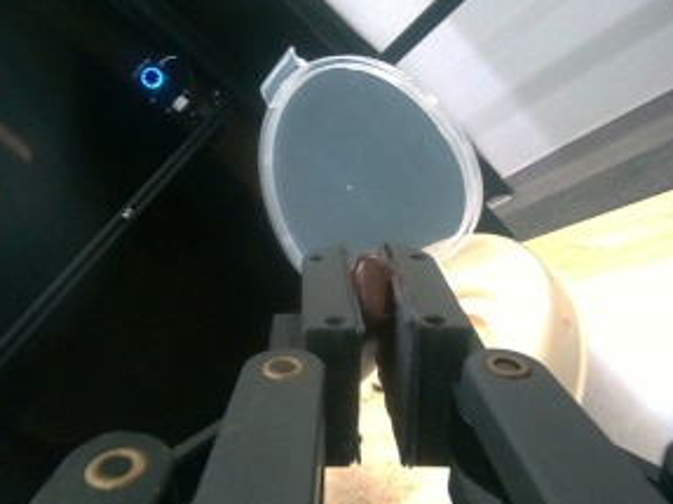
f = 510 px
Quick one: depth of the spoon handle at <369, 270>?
Maybe 106 mm.
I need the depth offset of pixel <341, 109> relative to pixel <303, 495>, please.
Looks like 228 mm.
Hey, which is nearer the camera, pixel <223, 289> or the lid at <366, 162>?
The lid at <366, 162> is the nearer one.
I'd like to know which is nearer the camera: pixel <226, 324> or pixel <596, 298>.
Pixel <596, 298> sits closer.
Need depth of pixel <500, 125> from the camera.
The depth is 1936 mm.
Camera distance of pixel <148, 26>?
Its depth is about 1433 mm.
